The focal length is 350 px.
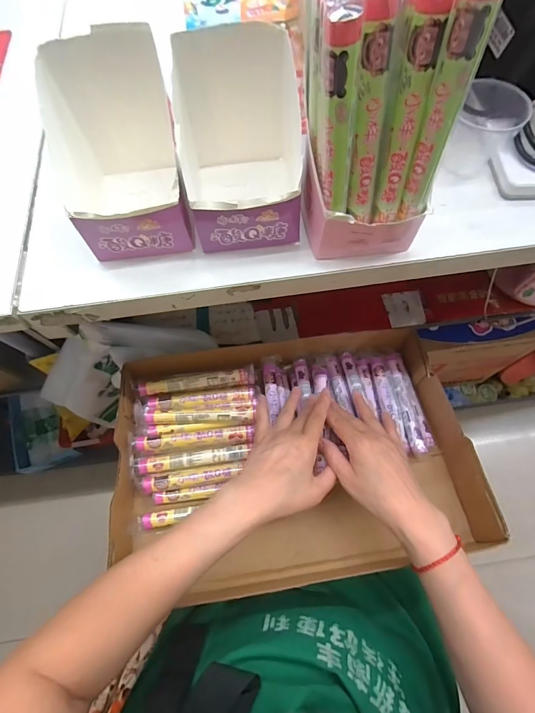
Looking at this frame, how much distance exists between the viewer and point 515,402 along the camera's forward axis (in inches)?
44.32

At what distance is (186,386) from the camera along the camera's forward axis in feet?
1.541

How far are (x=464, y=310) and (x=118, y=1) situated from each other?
69.9 centimetres

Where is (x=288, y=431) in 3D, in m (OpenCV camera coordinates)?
(0.023, 0.084, 0.391)

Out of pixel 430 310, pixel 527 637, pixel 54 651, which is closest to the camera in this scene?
pixel 54 651

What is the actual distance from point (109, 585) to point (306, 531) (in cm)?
23.5

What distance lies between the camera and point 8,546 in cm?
107.8

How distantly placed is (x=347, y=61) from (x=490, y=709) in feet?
1.457

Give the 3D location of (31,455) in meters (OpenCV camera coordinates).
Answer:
(-0.629, 0.264, 0.934)

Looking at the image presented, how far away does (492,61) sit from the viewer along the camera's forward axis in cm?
30.6

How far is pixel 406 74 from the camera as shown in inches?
7.49

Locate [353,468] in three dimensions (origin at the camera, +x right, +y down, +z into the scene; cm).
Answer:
(8.9, 11.7, 36.5)

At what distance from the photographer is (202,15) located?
1.453 feet

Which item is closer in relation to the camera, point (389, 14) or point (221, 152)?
point (389, 14)

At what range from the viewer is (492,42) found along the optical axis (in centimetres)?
30.0

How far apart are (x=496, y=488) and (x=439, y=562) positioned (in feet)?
3.173

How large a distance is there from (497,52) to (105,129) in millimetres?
341

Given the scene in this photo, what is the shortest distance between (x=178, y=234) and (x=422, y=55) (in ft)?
0.615

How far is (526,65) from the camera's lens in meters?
0.285

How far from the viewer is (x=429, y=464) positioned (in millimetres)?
463

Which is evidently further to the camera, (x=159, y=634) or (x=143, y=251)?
(x=159, y=634)

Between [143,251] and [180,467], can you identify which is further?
[180,467]

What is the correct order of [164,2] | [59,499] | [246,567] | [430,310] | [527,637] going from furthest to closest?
[59,499]
[527,637]
[430,310]
[164,2]
[246,567]
